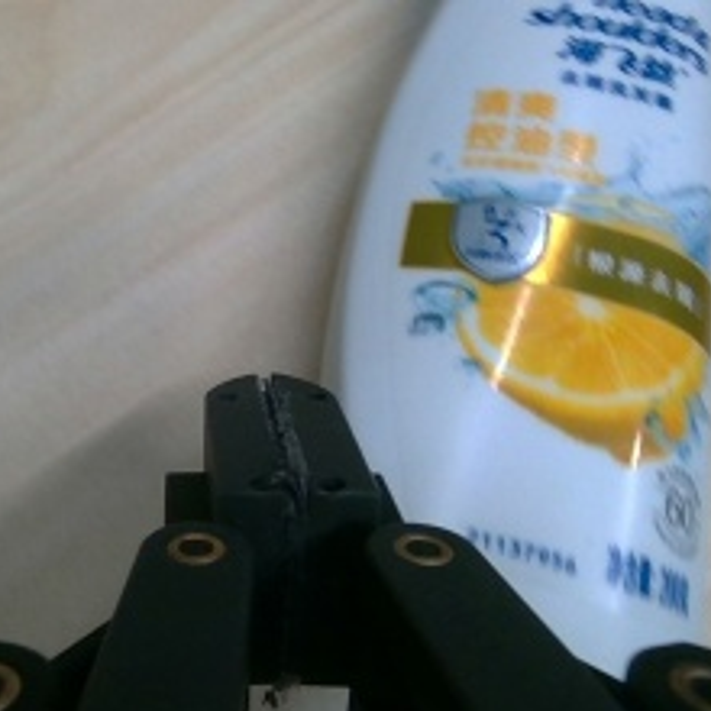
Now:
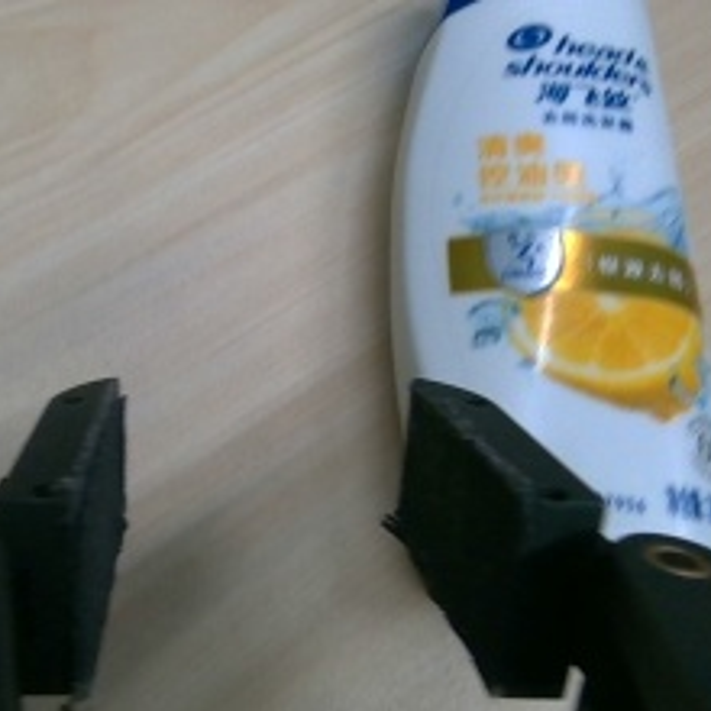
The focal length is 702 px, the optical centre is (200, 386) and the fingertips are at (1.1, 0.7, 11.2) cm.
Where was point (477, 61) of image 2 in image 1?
[499, 3]
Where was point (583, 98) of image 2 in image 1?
[618, 62]
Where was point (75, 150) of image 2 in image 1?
[37, 154]
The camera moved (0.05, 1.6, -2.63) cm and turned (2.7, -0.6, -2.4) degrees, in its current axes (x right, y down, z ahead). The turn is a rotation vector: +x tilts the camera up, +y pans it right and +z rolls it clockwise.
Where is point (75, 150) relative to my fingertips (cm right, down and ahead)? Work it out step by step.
Same point in image 1: (37, 154)
Lens distortion: small
With the camera's turn undone = (37, 154) rotated by (-2.7, 0.6, 2.4) degrees = (56, 184)
Parallax in y = 184 - 150 = 34 px
Pixels from centre = 184 - 386 = -202 px
Depth = (focal length × move down - pixels from centre × move ahead) / parallax = (702 × 1.6 - (-202) × (-2.63)) / 34 = (1123.2 - 531.26) / 34 = 591.94 / 34 = 17.4 cm
Right of the camera = (x - centre x) × depth / focal length = (75 - 200) × 17.4 / 702 = -3.1 cm
Down from the camera = (y - centre y) × depth / focal length = (150 - 386) × 17.4 / 702 = -5.8 cm
Offset = (right, down, depth) - fingertips = (-3.1, -5.8, 17.4) - (1.1, 0.7, 11.2) = (-4.2, -6.5, 6.2) cm
If I closed now, would that point be between the fingertips? no
